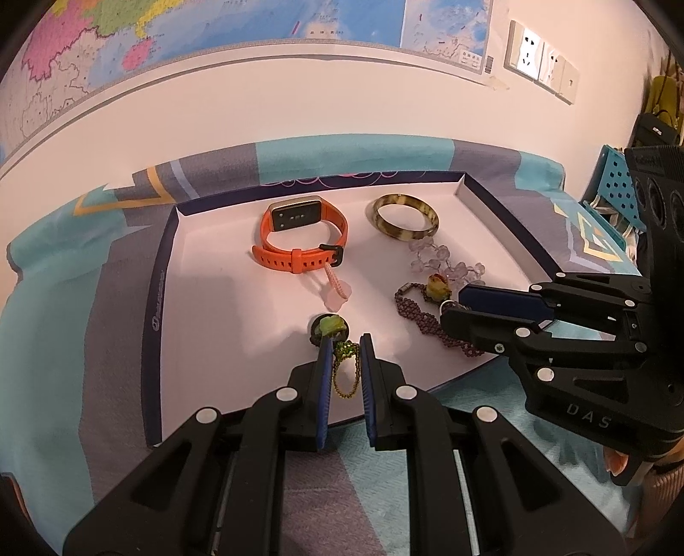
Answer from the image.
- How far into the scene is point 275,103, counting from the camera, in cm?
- 22.2 cm
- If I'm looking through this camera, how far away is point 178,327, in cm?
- 14.3 cm
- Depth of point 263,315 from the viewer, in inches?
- 6.2 in
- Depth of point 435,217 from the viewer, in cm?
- 22.6 cm
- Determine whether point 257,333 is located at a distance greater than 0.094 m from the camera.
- yes
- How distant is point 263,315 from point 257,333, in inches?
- 0.5 in
